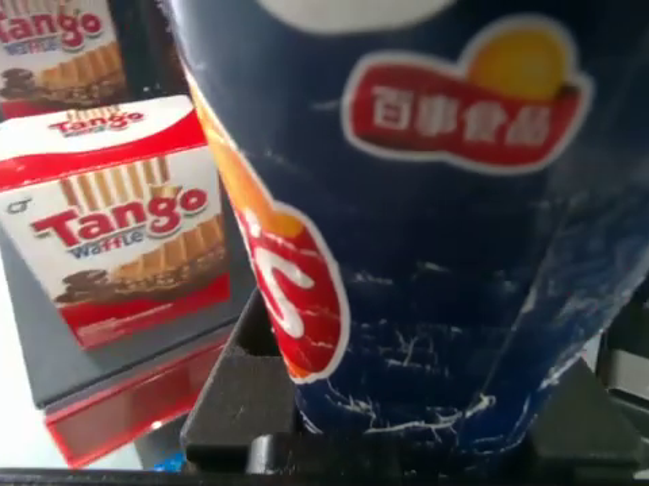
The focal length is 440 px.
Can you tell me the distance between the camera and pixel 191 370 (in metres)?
0.289

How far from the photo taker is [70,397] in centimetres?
25.5

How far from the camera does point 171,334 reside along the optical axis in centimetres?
29.2

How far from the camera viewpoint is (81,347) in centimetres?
27.3

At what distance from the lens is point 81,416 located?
0.837 feet

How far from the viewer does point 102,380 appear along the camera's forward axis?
265 mm

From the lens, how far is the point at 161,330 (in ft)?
0.960
